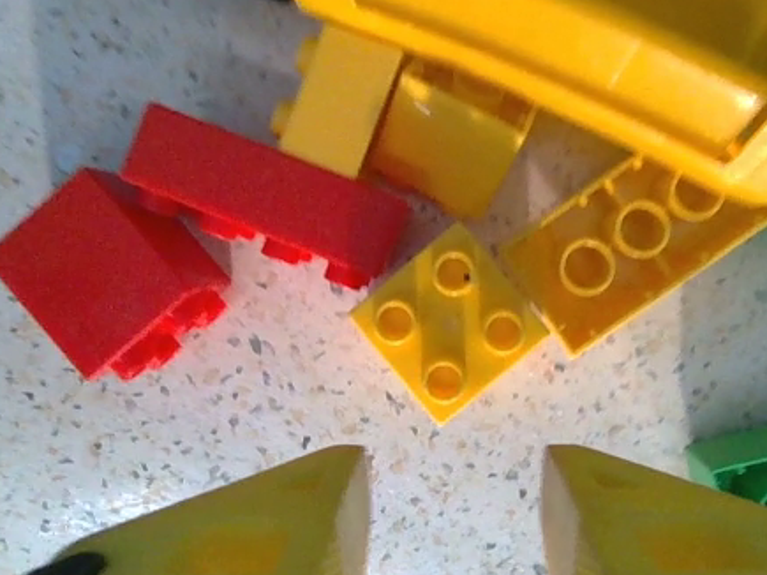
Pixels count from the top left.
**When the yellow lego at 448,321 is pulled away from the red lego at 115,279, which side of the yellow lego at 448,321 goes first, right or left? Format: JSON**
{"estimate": "right"}

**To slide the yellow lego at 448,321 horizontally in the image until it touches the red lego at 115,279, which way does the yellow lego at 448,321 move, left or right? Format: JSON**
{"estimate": "left"}

